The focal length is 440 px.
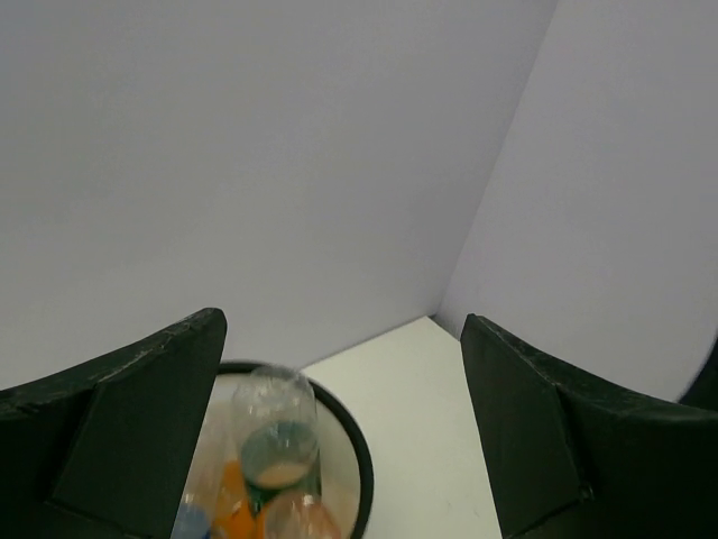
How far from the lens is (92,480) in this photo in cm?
7.8

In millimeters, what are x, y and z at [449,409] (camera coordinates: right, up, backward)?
(149, -223, -724)

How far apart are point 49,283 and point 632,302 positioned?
2.484ft

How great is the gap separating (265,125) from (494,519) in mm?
563

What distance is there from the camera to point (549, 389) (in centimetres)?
8.4

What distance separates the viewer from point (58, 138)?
0.342 metres

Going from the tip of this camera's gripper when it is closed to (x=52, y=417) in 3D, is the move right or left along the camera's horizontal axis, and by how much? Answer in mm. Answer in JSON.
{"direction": "left", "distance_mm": 42}

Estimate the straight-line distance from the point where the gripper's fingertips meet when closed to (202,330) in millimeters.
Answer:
44

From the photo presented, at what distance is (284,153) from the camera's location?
0.487 metres

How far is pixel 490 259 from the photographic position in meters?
0.843

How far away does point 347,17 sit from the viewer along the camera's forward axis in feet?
1.462

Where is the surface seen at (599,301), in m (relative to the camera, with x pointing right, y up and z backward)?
(0.390, -0.045, -0.710)

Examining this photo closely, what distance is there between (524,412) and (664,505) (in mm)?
38

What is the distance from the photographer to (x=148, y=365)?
9.9 cm

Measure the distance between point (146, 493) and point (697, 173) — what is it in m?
0.722

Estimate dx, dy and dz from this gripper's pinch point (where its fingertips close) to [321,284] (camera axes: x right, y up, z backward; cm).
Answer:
(-4.9, 0.0, -50.2)

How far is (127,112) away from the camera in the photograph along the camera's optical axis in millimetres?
364

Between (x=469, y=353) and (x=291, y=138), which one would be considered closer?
(x=469, y=353)

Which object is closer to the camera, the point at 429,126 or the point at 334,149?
the point at 334,149

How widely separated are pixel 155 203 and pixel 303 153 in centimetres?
17.1

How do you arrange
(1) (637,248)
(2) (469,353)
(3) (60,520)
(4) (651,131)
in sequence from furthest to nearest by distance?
(1) (637,248) > (4) (651,131) > (2) (469,353) > (3) (60,520)

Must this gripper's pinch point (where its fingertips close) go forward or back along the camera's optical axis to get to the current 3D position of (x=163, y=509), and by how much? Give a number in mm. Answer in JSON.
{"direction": "back", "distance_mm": 42}

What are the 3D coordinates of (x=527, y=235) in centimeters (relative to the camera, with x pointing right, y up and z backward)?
(29.9, 6.8, -77.8)

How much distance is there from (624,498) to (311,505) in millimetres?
296

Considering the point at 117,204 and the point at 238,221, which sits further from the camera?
the point at 238,221

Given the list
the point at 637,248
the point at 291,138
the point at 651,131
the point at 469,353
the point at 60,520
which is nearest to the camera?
the point at 60,520

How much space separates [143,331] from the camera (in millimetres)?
490
